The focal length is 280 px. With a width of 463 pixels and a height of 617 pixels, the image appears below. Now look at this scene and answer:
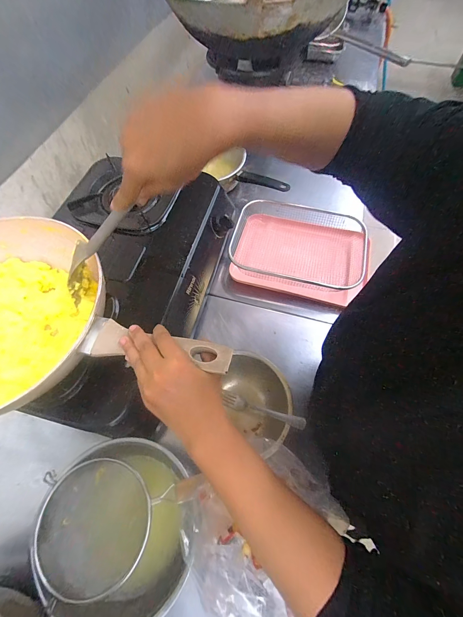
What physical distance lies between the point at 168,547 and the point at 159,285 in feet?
1.397

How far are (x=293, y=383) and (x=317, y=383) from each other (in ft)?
0.551

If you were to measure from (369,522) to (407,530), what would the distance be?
35mm

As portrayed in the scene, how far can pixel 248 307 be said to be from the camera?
1.999 feet

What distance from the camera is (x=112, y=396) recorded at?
1.429 ft

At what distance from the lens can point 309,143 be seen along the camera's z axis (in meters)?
0.305

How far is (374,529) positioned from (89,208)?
690mm

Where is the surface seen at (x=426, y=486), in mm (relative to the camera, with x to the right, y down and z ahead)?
(209, 191, 296)

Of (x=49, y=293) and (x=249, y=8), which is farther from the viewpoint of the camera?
(x=249, y=8)

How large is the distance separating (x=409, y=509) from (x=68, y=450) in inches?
20.54

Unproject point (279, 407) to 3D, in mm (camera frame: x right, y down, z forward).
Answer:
(85, 173, 484)

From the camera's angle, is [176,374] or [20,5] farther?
[20,5]

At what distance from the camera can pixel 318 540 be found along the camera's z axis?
25.1 cm

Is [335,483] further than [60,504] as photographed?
No

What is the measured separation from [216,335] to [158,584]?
15.78 inches

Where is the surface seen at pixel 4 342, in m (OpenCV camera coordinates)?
(-0.315, 0.047, 0.383)

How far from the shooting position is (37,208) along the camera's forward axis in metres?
0.824

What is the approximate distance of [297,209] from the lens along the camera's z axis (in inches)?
26.30

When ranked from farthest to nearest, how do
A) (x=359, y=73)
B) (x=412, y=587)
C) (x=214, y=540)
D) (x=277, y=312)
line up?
(x=359, y=73)
(x=277, y=312)
(x=214, y=540)
(x=412, y=587)

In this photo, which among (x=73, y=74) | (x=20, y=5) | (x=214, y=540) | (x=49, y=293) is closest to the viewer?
(x=214, y=540)

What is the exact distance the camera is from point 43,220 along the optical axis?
43.1 cm

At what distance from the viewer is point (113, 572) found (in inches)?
14.82

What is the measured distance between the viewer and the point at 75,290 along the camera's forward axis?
0.369 metres
